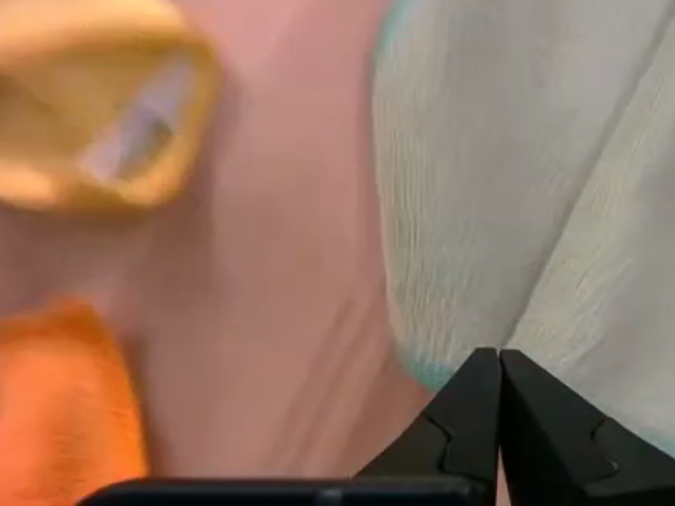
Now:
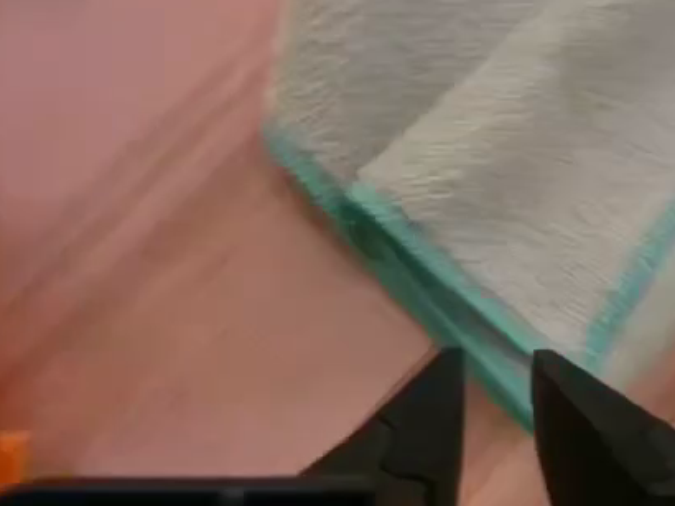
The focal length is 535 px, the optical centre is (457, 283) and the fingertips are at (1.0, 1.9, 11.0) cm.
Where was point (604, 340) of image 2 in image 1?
out of view
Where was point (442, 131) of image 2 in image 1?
[562, 303]
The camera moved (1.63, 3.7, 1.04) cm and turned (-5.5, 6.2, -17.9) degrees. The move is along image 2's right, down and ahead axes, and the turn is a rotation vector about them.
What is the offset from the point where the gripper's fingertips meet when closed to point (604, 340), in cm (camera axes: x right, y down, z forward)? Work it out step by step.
Match in image 1: out of view, so can't triangulate
Estimated depth ≈ 16.4 cm
Right of the camera = (x - centre x) * depth / focal length = (604 - 457) * 16.4 / 535 = 4.5 cm
Down from the camera = (y - centre y) * depth / focal length = (340 - 283) * 16.4 / 535 = 1.7 cm
Offset = (right, down, depth) - fingertips = (4.5, 1.7, 16.4) - (1.0, 1.9, 11.0) = (3.5, -0.2, 5.4) cm
Between the fingers? no
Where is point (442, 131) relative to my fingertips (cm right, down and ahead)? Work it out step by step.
Match in image 1: (562, 303)
Lens distortion: small
Without the rotation = (562, 303) rotated by (5.5, -6.2, 17.9) degrees = (501, 274)
Disparity in y = 274 - 131 = 143 px
Pixels from centre = 274 - 283 = -9 px
Depth = (focal length * move down - pixels from centre * move ahead) / disparity = (535 * 3.7 - (-9) * 1.04) / 143 = (1979.5 - (-9.36)) / 143 = 1988.86 / 143 = 13.9 cm
Right of the camera = (x - centre x) * depth / focal length = (442 - 457) * 13.9 / 535 = -0.4 cm
Down from the camera = (y - centre y) * depth / focal length = (131 - 283) * 13.9 / 535 = -3.9 cm
Offset = (right, down, depth) - fingertips = (-0.4, -3.9, 13.9) - (1.0, 1.9, 11.0) = (-1.4, -5.8, 2.9) cm
Between the fingers? no
